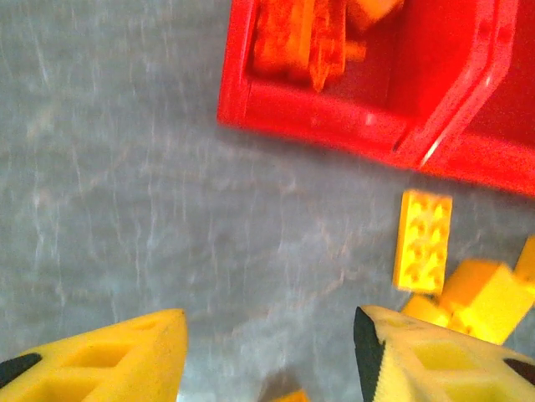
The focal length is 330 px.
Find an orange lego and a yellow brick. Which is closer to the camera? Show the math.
Orange lego: pixel (364, 12), depth ≈ 19.4 cm
Yellow brick: pixel (426, 213), depth ≈ 21.7 cm
Comparison: 19.4 < 21.7
Closer: orange lego
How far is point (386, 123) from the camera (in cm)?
18.0
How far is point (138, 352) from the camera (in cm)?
6.7
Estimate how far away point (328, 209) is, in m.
0.22
